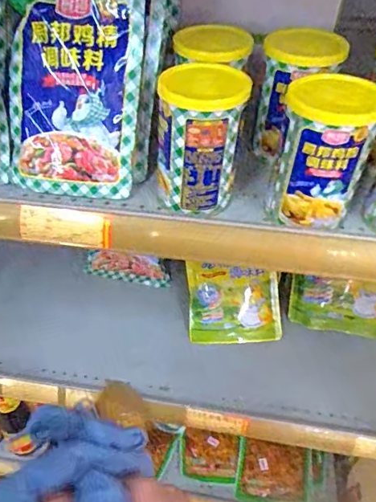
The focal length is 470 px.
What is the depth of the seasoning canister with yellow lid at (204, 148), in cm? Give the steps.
Edges: (205, 63), (203, 215)
Physical span ≈ 13.5 cm
Span in the image = sqrt((205 - 203)^2 + (215 - 63)^2) = 152 px
Depth = focal length * physical span / span in the image = 470 * 13.5 / 152 = 41.7 cm
